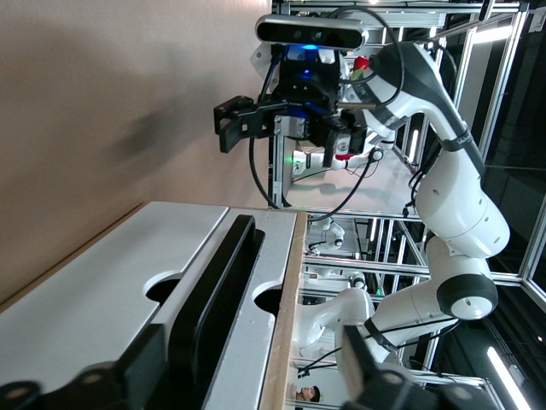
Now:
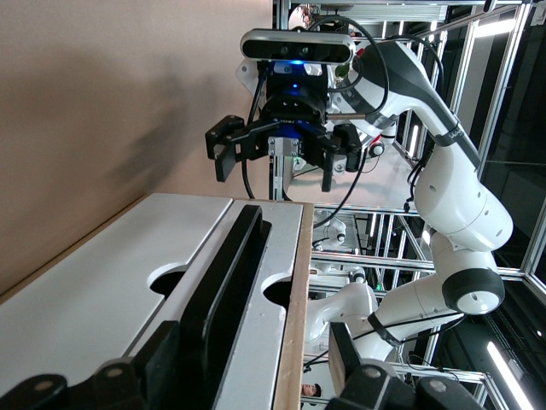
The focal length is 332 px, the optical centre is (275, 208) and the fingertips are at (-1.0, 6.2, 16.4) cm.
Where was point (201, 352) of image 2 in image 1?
[191, 357]
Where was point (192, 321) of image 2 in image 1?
[183, 327]
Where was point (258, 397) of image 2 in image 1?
[245, 400]
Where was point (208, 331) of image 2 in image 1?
[198, 337]
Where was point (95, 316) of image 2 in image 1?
[92, 323]
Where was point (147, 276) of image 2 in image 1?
[143, 284]
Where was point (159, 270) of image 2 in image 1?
[154, 278]
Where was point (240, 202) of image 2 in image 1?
[235, 210]
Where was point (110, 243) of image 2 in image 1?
[108, 252]
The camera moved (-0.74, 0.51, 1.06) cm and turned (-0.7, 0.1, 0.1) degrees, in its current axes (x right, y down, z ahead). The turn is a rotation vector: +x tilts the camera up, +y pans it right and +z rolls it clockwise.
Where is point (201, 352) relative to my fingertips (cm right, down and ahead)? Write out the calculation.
In image 1: (191, 357)
Lens distortion: small
With the camera's turn undone = (191, 357) rotated by (0.7, -0.1, -0.1) degrees = (191, 352)
Parallax in x = 191 - 201 = -10 px
Pixels from centre = 191 - 275 = -84 px
Depth = (focal length · move right - pixels from centre · move ahead) / parallax = (332 · (-0.74) - (-84) · 1.06) / (-10) = (-245.68 - (-89.04)) / (-10) = -156.64 / (-10) = 15.7 cm
Right of the camera = (x - centre x) · depth / focal length = (201 - 275) · 15.7 / 332 = -3.5 cm
Down from the camera = (y - centre y) · depth / focal length = (352 - 208) · 15.7 / 332 = 6.8 cm
From the fingertips = (right, down, depth) - fingertips = (-3.5, 6.8, 15.7) - (-1.0, 6.2, 16.4) = (-2.5, 0.6, -0.7) cm
Between the fingers? maybe
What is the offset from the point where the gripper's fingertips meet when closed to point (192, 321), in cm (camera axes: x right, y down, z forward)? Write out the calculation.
In image 1: (183, 327)
Lens distortion: small
With the camera's turn undone = (183, 327) rotated by (0.7, -0.1, -0.1) degrees = (183, 323)
Parallax in x = 183 - 192 = -9 px, too small to triangulate
Depth by eye ≈ 15.5 cm
Right of the camera = (x - centre x) · depth / focal length = (192 - 275) · 15.5 / 332 = -3.9 cm
Down from the camera = (y - centre y) · depth / focal length = (321 - 208) · 15.5 / 332 = 5.3 cm
From the fingertips = (right, down, depth) - fingertips = (-3.9, 5.3, 15.5) - (-1.0, 6.2, 16.4) = (-2.9, -0.9, -0.9) cm
Between the fingers? maybe
